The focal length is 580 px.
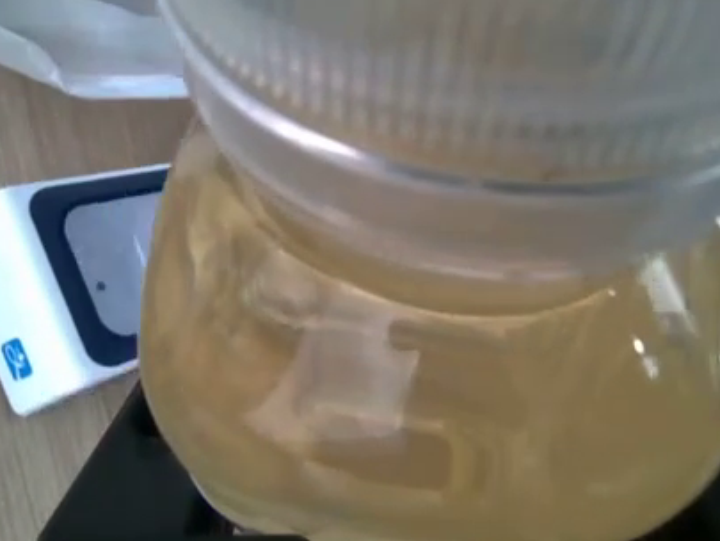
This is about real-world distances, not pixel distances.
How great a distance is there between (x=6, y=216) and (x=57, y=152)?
0.099 meters

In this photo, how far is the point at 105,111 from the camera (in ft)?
1.182

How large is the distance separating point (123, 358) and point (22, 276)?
54 millimetres

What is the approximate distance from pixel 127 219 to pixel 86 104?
0.399 ft

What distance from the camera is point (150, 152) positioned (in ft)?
1.238

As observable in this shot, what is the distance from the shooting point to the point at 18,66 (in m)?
0.282

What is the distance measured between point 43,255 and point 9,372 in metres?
0.057

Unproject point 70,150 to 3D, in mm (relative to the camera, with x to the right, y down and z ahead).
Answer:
(-166, -69, 332)

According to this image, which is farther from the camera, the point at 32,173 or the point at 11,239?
the point at 32,173

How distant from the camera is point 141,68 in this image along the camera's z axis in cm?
36.7

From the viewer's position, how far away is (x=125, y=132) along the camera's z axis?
0.368 metres

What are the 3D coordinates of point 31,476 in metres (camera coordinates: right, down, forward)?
(-0.152, 0.095, 0.263)

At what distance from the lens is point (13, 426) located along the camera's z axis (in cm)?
26.4

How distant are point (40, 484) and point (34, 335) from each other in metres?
0.076

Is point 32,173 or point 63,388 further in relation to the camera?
point 32,173

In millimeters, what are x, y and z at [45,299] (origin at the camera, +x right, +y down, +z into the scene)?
(-131, 12, 240)

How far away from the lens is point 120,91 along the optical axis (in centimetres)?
30.0

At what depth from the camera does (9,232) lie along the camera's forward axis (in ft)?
0.792

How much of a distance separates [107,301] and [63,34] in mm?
180

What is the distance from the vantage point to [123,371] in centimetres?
25.2
